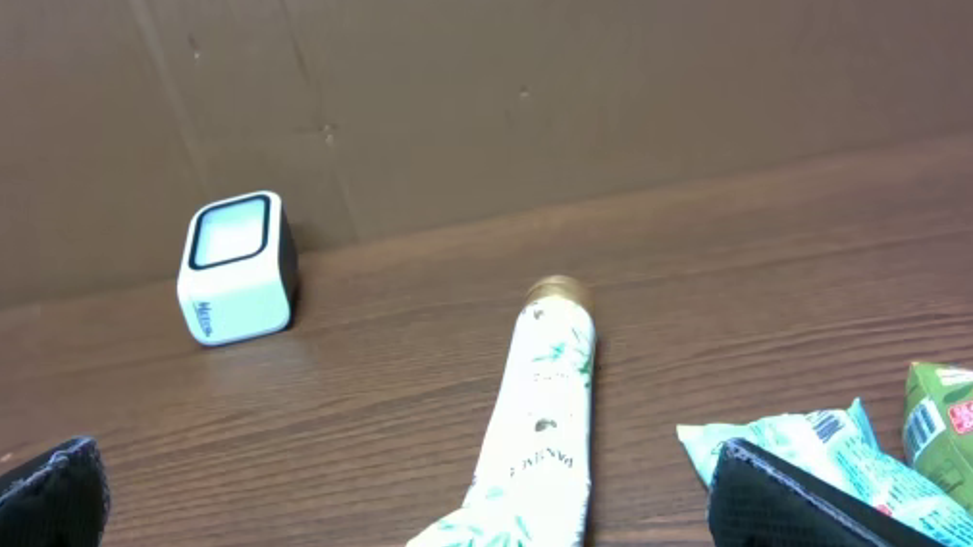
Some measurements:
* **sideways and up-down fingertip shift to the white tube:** Right by 40 millimeters, then down by 151 millimeters
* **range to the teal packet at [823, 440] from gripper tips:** 263 millimeters
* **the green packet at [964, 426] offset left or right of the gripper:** Right by 216 millimeters
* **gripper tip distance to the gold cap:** 326 millimeters
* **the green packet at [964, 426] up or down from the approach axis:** Down
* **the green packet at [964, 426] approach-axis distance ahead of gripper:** 119 millimeters
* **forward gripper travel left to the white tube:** 112 millimeters
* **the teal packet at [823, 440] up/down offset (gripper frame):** Down by 122 millimeters
